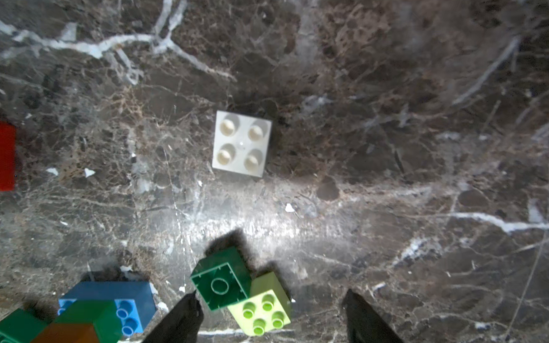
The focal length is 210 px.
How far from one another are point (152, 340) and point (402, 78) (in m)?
0.169

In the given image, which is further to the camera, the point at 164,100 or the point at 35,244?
the point at 35,244

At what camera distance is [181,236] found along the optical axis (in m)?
0.161

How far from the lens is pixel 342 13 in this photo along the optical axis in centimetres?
12.4

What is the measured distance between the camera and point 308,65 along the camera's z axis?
131 mm

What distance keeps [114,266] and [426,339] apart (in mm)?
274

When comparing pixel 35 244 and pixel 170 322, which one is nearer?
pixel 170 322

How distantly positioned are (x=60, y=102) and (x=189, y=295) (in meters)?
0.153

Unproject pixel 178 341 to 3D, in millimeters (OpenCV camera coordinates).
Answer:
(-34, 56, 70)

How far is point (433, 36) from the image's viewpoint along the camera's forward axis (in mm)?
125

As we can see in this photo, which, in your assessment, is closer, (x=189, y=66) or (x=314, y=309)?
(x=189, y=66)

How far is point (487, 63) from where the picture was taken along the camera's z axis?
12.8cm

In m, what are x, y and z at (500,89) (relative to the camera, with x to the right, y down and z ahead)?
(0.135, -0.045, 0.131)

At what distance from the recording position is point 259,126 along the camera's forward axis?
0.386 ft

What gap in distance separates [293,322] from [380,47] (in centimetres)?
20.3

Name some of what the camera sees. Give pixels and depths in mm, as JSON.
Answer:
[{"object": "dark green brick", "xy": [221, 283], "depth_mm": 150}, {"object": "white brick", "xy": [242, 143], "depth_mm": 123}]

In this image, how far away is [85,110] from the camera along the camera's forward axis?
0.141 meters

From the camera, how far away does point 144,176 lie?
0.151 m
